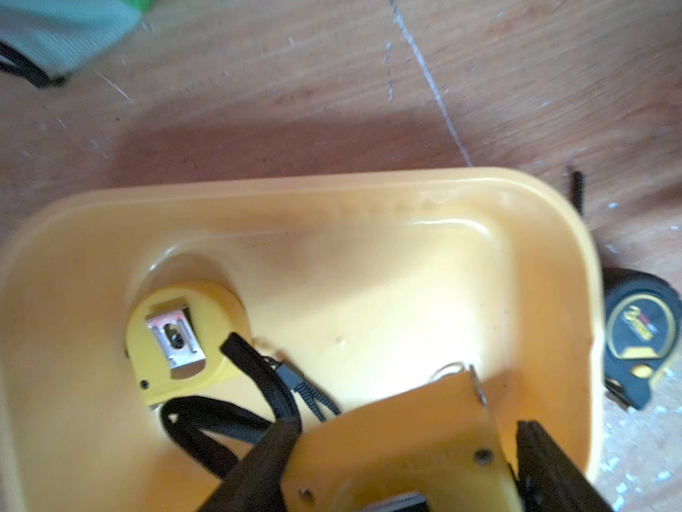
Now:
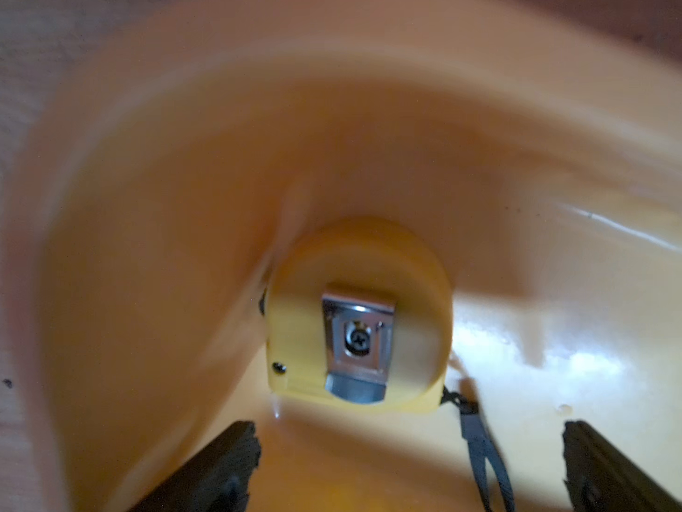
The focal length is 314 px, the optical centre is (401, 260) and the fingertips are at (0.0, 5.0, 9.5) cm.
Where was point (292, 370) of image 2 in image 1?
[152, 382]
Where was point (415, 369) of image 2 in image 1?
[217, 341]
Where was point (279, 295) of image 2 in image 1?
[129, 337]
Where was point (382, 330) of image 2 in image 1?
[181, 323]
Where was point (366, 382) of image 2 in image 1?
[192, 362]
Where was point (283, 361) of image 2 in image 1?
[145, 378]
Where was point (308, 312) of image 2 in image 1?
[145, 339]
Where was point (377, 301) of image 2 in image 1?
[173, 309]
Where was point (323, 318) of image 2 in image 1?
[154, 337]
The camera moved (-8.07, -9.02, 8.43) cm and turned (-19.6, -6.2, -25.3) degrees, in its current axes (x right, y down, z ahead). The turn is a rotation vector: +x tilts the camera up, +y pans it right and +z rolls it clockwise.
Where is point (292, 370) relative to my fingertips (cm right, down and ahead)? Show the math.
Match in image 1: (152, 382)
Lens distortion: small
Without the rotation = (152, 382) rotated by (19.6, 6.2, 25.3) degrees = (202, 169)
Disparity in y = 169 - 370 = -201 px
Pixels from centre = 169 - 260 = -91 px
Depth = (focal length * move down - pixels from centre * move ahead) / disparity = (314 * (-9.02) - (-91) * 8.43) / (-201) = (-2832.28 - (-767.13)) / (-201) = -2065.15 / (-201) = 10.3 cm
Right of the camera ~ -3.5 cm
Down from the camera ~ 3.4 cm
From the fingertips = (right, down, depth) - fingertips = (-3.5, 3.4, 10.3) - (0.0, 5.0, 9.5) = (-3.5, -1.6, 0.8) cm
If I closed now, would that point be between the fingertips? maybe
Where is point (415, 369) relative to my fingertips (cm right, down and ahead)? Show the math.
Match in image 1: (217, 341)
Lens distortion: small
Without the rotation = (217, 341) rotated by (19.6, 6.2, 25.3) degrees = (264, 158)
Disparity in y = 158 - 369 = -211 px
Pixels from centre = 158 - 260 = -102 px
Depth = (focal length * move down - pixels from centre * move ahead) / disparity = (314 * (-9.02) - (-102) * 8.43) / (-211) = (-2832.28 - (-859.86)) / (-211) = -1972.42 / (-211) = 9.3 cm
Right of the camera ~ 0.4 cm
Down from the camera ~ 3.0 cm
From the fingertips = (right, down, depth) - fingertips = (0.4, 3.0, 9.3) - (0.0, 5.0, 9.5) = (0.4, -2.0, -0.2) cm
If I closed now, would that point be between the fingertips? no
